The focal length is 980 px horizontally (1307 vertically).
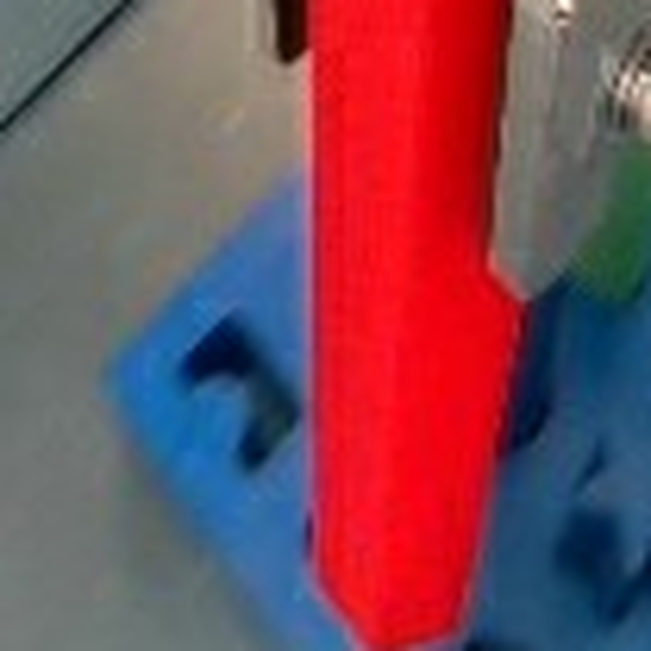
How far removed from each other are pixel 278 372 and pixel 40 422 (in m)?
0.128

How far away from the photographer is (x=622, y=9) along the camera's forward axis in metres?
0.107

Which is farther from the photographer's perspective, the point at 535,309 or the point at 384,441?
the point at 535,309

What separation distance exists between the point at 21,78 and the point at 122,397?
183 millimetres

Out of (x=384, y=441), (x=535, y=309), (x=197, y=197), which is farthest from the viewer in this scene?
(x=197, y=197)

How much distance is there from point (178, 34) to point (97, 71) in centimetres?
4.7

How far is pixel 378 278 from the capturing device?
151 millimetres

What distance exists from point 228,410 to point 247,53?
18.5 cm

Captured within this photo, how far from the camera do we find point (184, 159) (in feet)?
1.685

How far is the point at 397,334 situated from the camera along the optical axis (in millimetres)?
154

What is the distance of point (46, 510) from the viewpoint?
0.457 m

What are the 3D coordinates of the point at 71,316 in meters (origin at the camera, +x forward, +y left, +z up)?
(0.489, 0.124, 0.004)

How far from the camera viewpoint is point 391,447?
17.2 centimetres

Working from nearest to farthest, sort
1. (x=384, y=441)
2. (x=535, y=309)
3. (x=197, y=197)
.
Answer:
1. (x=384, y=441)
2. (x=535, y=309)
3. (x=197, y=197)

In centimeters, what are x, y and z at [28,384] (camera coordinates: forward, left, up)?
(47.9, 14.3, -2.1)

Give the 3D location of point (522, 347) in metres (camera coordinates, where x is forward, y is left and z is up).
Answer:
(0.333, -0.068, -0.006)

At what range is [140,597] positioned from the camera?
17.31 inches

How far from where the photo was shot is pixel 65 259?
50.0cm

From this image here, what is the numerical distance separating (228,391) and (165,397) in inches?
1.05

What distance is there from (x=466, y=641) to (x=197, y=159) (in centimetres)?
24.2

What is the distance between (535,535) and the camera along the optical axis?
381 millimetres
